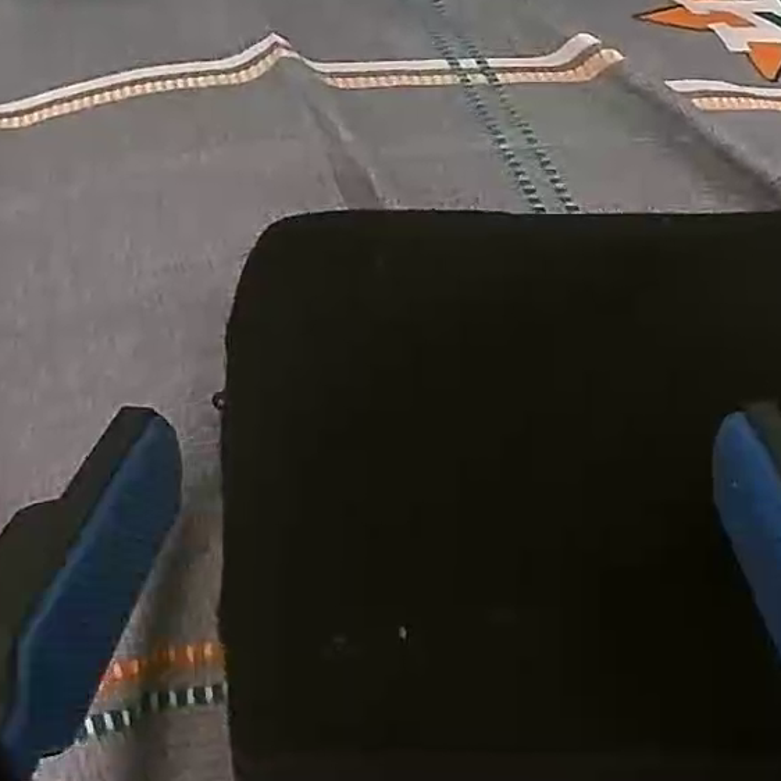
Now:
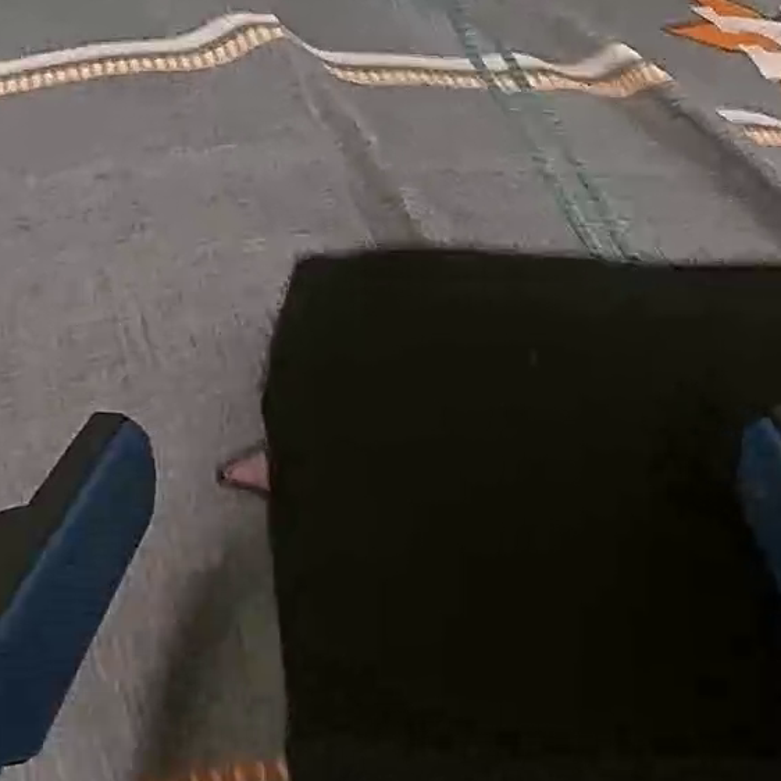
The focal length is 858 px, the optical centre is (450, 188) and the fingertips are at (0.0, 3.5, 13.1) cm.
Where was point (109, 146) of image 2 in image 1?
[148, 153]
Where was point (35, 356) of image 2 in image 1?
[91, 322]
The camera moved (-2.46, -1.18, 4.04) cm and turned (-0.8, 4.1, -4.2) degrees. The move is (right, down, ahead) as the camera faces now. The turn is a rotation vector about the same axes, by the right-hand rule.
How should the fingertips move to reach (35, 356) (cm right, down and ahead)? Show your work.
Same point in image 1: (91, 322)
Lens distortion: too large to triangulate
Estimated depth: about 16.9 cm
Right of the camera: about -9.0 cm
Down from the camera: about 3.7 cm
From the fingertips = (right, down, depth) - fingertips = (-9.0, 3.7, 16.9) - (0.0, 3.5, 13.1) = (-9.0, 0.2, 3.8) cm
Between the fingers? no
